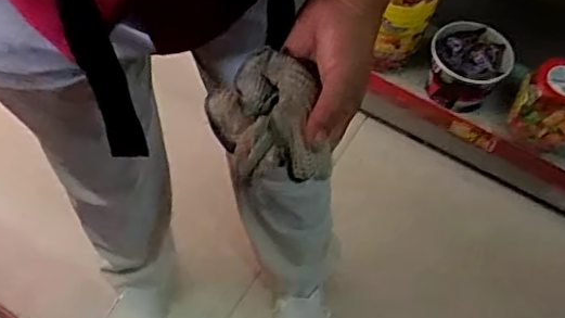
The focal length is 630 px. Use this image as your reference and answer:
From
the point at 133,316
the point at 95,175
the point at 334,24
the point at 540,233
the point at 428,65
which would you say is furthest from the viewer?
the point at 540,233

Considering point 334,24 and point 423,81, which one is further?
point 423,81

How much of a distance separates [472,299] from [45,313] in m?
0.839

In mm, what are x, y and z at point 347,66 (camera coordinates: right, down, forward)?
(48, -67, 457)

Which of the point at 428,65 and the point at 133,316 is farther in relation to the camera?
the point at 428,65

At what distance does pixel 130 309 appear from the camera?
1.089m

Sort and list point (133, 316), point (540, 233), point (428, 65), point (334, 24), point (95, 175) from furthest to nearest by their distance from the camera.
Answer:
point (540, 233)
point (428, 65)
point (133, 316)
point (95, 175)
point (334, 24)

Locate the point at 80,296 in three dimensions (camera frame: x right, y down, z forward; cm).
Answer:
(-35.4, 24.2, 109.9)

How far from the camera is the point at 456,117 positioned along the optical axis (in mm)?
1253

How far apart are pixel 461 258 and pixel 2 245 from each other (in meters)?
0.945

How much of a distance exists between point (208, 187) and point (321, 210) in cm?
27.0

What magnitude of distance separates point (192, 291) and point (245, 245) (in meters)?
0.124

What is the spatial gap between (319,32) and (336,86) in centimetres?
4.5

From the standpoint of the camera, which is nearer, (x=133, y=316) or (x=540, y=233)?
(x=133, y=316)

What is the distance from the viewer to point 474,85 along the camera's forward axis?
1.148 meters

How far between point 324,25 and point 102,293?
79.4 cm

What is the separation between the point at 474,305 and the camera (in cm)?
129.5

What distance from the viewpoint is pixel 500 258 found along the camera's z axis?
136.7cm

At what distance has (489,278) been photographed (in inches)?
52.45

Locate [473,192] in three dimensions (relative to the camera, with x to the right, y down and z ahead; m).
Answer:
(0.454, 0.080, 1.489)

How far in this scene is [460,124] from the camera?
1.247m

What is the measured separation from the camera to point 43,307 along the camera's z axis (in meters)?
1.095

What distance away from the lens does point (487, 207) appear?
56.73 inches
